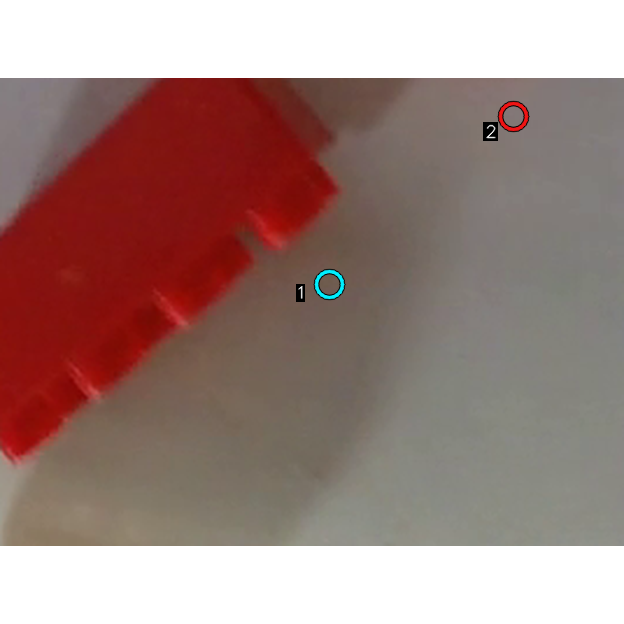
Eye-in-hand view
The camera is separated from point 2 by 13 centimeters.
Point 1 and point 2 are 4 centimeters apart.
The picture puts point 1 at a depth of 14 centimeters.
